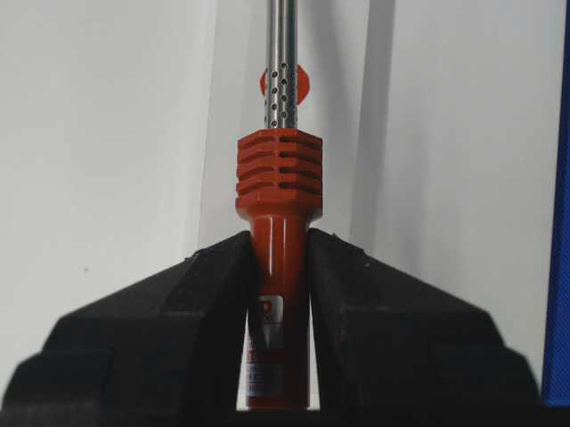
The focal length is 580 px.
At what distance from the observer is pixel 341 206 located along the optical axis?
22.9 cm

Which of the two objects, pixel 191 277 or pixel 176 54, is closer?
pixel 191 277

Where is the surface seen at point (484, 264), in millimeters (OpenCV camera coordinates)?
(83, 18, 238)

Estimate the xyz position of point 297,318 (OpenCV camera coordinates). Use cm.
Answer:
(0.4, 2.5, 14.7)

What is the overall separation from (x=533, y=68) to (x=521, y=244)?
74 mm

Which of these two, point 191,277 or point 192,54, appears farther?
point 192,54

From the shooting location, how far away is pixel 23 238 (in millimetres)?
234

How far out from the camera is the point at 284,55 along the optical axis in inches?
6.31

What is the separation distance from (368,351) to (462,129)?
184mm

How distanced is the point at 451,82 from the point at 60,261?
6.95 inches

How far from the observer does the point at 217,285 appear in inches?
3.99

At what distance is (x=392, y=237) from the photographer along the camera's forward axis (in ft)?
0.78

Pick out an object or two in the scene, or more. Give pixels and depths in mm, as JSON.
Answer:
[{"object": "thin metal shaft", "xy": [282, 53], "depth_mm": 160}]

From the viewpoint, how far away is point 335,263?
116 millimetres

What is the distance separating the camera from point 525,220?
239mm

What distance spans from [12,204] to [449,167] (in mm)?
179

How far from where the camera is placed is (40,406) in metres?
0.07
